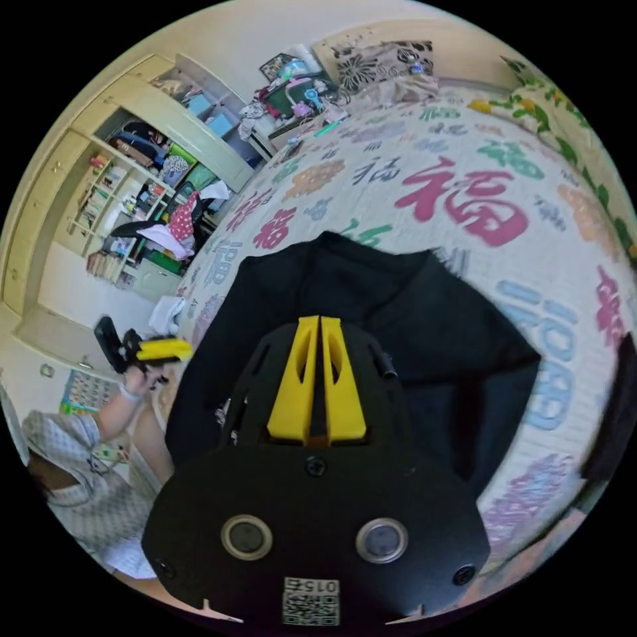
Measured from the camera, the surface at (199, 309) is 45.7 cm away.
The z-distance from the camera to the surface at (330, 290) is 23.5 cm.
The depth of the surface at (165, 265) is 165.6 cm.
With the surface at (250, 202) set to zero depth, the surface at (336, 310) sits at -34.2 cm.
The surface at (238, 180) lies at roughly 170.9 cm from the camera.
